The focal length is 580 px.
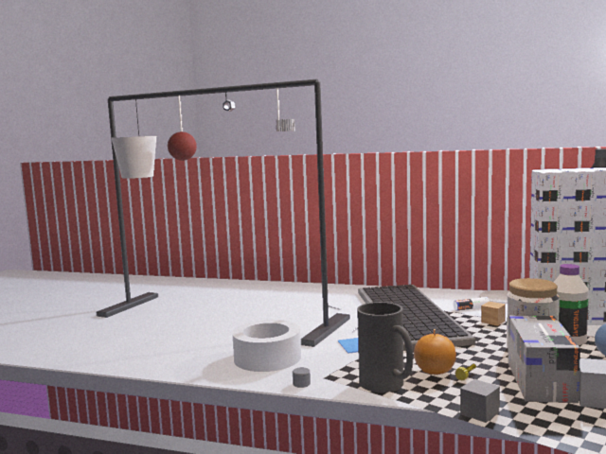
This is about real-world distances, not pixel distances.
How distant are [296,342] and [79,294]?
718 millimetres

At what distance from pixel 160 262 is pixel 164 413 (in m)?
0.472

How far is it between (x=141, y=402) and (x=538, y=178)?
134.4cm

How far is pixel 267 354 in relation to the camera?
2.950ft

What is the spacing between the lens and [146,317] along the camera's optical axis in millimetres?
1209

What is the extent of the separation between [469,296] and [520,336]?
0.466m

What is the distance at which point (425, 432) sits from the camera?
151.0 centimetres

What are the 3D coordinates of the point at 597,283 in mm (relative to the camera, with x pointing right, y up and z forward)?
(525, -101, 1030)

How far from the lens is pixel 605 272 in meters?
1.025

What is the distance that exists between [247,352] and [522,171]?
79.5 centimetres

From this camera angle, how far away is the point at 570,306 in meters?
0.944

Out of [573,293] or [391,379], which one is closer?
[391,379]

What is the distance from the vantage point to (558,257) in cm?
103.2

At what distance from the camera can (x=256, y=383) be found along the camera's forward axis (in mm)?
863

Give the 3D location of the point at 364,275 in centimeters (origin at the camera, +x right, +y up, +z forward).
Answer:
(15.7, -12.5, 149.4)

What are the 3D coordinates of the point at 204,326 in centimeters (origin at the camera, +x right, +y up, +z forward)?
(-19.2, -19.4, 113.2)

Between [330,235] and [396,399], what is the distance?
748 millimetres

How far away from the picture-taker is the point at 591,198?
1008 mm

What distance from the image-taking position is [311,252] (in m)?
1.531
